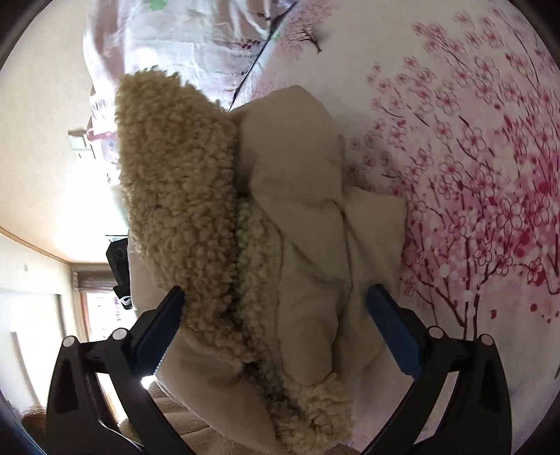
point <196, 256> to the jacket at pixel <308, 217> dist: 6 cm
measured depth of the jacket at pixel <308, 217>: 11 cm
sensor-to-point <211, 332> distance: 11 cm
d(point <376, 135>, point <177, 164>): 12 cm
